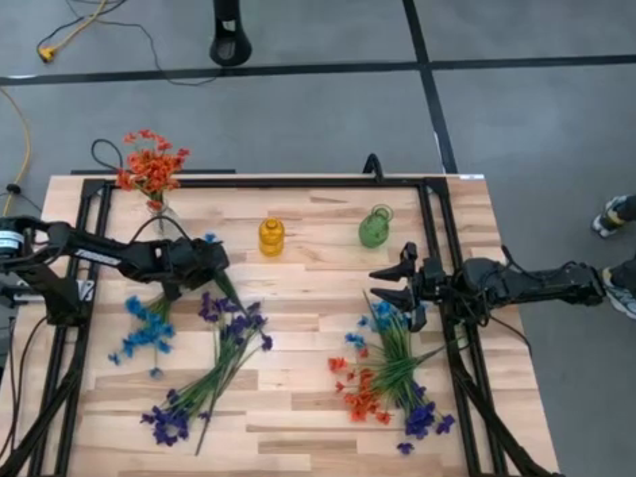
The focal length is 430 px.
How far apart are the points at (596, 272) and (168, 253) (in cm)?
91.5
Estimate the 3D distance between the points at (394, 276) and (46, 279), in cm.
68.5
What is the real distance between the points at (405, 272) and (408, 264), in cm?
2.2
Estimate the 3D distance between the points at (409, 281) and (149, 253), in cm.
52.7
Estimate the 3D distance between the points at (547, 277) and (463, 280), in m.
0.21
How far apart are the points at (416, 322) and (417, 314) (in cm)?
1.6
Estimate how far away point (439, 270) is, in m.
0.80
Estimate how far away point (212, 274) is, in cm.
101.2
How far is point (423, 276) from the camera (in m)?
0.85
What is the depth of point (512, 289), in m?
0.84
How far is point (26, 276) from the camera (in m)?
0.77
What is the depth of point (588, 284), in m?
0.86
